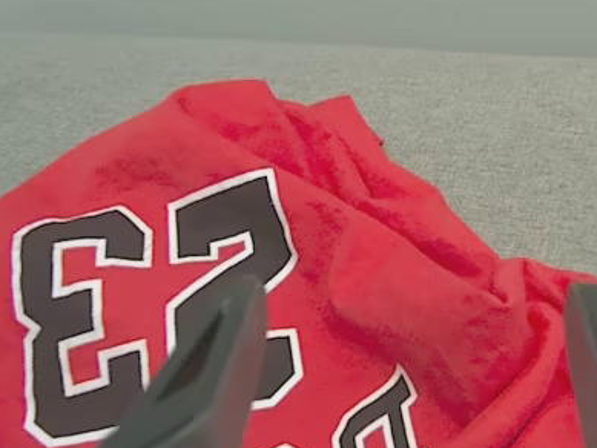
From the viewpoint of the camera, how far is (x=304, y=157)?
285mm

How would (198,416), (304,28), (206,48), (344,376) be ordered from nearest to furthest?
(198,416) → (344,376) → (206,48) → (304,28)

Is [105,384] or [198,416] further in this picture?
[105,384]

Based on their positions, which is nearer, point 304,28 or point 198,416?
point 198,416

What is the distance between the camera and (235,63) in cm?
42.2

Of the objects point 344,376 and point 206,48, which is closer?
point 344,376

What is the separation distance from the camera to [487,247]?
0.252 meters

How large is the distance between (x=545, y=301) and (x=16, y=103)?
1.005 feet

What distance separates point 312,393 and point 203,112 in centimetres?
11.6

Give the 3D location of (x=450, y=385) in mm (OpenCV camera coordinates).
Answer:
(42, 45, 205)

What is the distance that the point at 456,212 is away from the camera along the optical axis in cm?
28.4

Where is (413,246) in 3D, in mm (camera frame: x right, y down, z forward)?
(39, 8, 249)

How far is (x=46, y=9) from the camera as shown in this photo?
804mm

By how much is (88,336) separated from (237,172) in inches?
2.86

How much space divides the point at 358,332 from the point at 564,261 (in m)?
0.081

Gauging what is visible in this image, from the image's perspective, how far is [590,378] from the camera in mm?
90

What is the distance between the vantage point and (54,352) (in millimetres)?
245

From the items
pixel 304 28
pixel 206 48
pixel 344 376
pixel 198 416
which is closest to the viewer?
pixel 198 416

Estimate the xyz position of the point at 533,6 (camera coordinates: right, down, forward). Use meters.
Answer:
(0.180, -0.167, 0.564)

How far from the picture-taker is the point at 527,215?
0.277 metres

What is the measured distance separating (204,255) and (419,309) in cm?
8.3

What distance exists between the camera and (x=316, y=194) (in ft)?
0.831

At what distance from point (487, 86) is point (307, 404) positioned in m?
0.203
